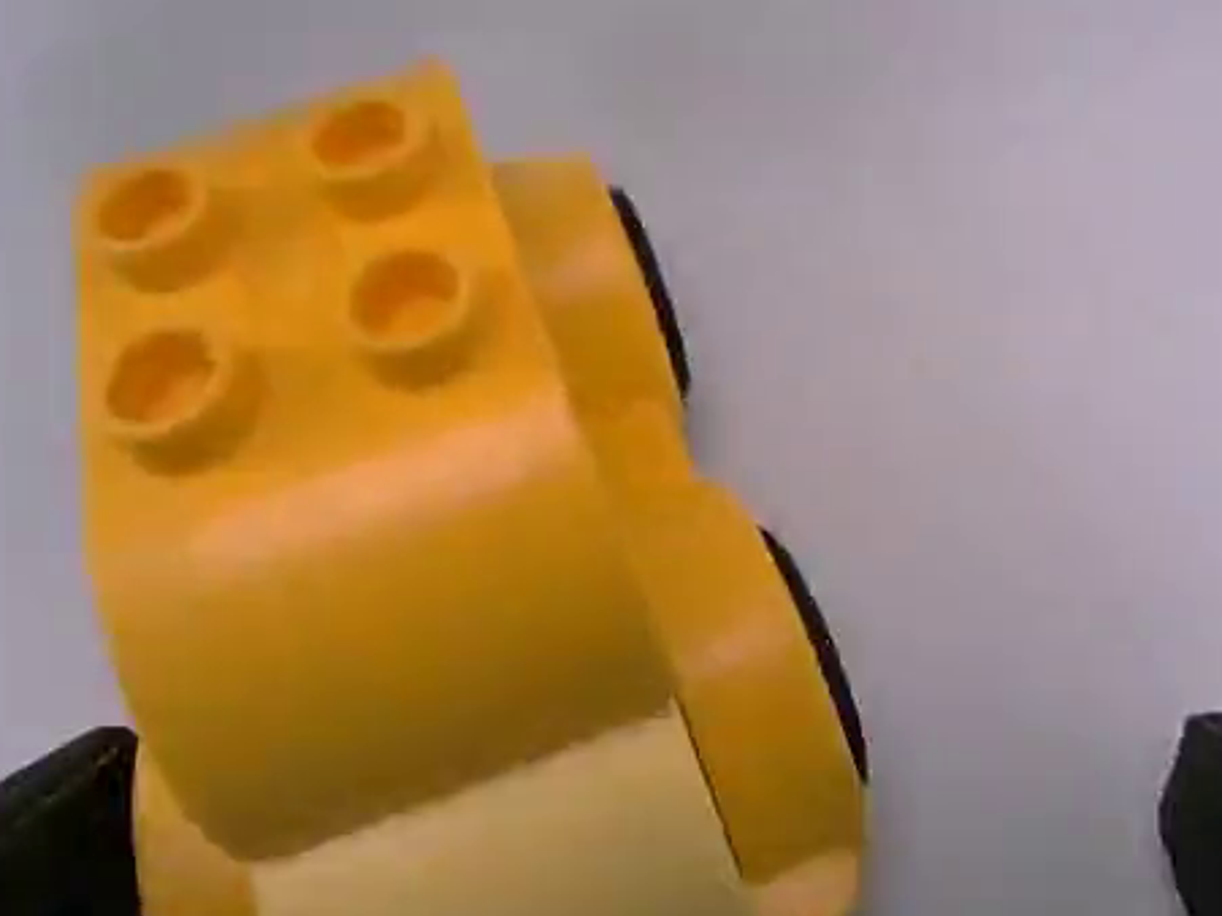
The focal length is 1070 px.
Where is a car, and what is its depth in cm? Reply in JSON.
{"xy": [413, 546], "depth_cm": 6.9}
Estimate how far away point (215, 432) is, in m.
0.070
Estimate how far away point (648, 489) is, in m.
0.096
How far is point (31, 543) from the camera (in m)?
0.137
